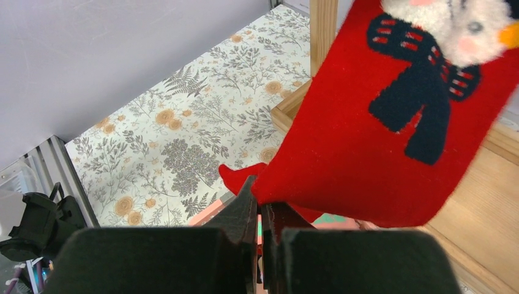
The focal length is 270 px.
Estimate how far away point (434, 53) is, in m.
0.088
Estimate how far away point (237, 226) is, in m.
0.078
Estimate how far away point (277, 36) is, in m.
0.713
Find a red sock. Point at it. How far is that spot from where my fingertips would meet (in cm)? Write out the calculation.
Where the fingertips would meet: at (260, 182), depth ≈ 14.9 cm
Red sock: at (399, 111), depth ≈ 9.3 cm
Forward = object depth - fingertip depth = 9.3 - 14.9 = -5.6 cm
Right of the fingertips ≈ 4.9 cm
Down from the fingertips ≈ -3.2 cm
Distance = √(forward² + right² + down²) = √((-5.6)² + 4.9² + (-3.2)²) = 8.1 cm
